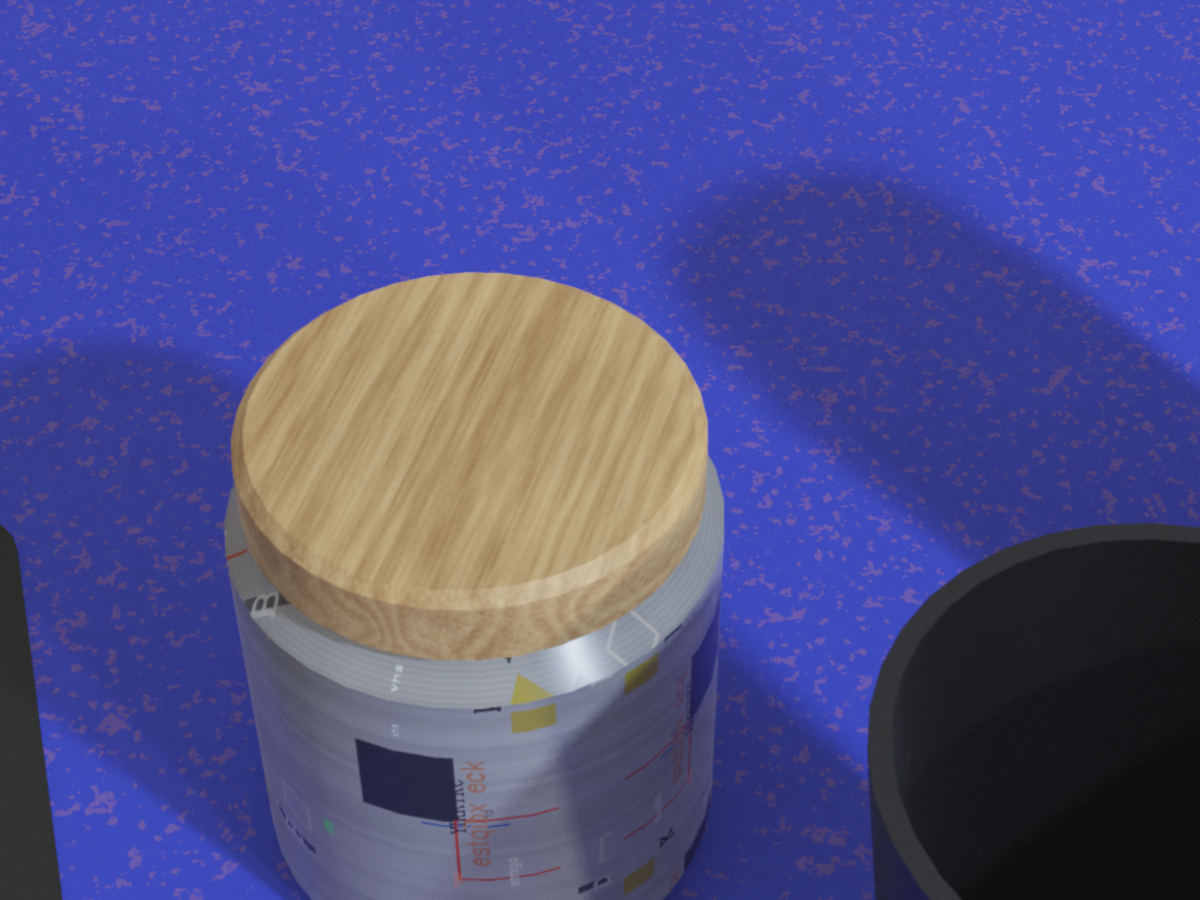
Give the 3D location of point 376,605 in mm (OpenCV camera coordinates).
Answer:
(-31, 22, 326)

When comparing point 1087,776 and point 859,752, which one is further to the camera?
point 859,752

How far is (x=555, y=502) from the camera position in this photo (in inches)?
13.19

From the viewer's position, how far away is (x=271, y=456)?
34.2 centimetres

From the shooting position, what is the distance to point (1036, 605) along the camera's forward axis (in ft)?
1.04

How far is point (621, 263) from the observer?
0.52 meters

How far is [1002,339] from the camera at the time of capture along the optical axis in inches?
19.69

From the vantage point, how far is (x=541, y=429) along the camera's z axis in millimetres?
346

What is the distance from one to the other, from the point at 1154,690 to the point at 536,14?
310mm

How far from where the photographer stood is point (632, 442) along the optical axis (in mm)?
344

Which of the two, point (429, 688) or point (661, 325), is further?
point (661, 325)

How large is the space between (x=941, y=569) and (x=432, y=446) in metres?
0.14

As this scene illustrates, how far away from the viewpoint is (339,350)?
1.175ft

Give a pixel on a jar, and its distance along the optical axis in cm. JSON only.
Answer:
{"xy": [479, 595], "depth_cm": 32.3}

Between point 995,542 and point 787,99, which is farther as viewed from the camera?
point 787,99

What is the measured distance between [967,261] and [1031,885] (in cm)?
19.7

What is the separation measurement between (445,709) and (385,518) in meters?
0.03

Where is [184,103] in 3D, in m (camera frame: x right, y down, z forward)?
(-0.101, -0.084, 0.561)
